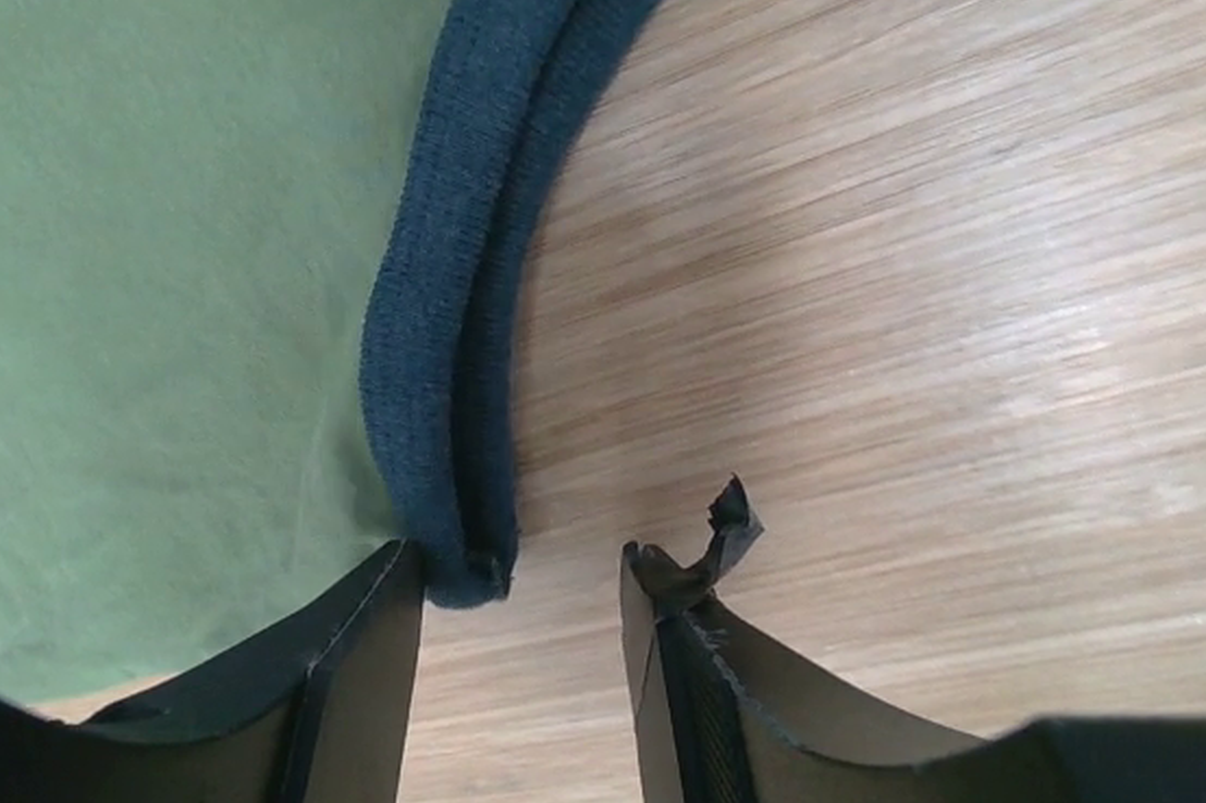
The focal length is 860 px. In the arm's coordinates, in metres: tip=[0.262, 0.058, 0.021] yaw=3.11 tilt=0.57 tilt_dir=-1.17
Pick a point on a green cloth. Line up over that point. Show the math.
Green cloth: at (122, 159)
Spot straight below the gripper: (530, 546)
Gap right in the picture ≈ -0.073 m
Gap up in the picture ≈ 0.067 m
Picture right, in the arm's axes = (cos(yaw), sin(yaw)) = (cos(3.11), sin(3.11)) = (-1.000, 0.032)
Picture up, in the arm's axes = (-sin(yaw), cos(yaw)) = (-0.032, -1.000)
Move = gap right · picture right + gap up · picture up = -0.073 · (-1.000, 0.032) + 0.067 · (-0.032, -1.000) = (0.071, -0.069) m
Target = tip + move = (0.262, 0.058) + (0.071, -0.069) = (0.333, -0.011) m
Distance to move = √(0.071² + (-0.069)²) = 0.099 m
Already lined up (within 0.02 m)? 0.099 ≥ 0.02, so no
